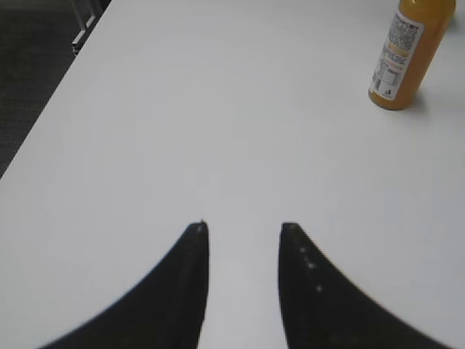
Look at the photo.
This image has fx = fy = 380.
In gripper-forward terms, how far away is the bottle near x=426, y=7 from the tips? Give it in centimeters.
About 29.8 centimeters along the axis.
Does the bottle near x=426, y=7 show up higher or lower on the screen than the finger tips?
In the photo, the bottle near x=426, y=7 appears higher than the finger tips.
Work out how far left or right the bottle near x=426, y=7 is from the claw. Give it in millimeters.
Probably 179 millimeters to the right.
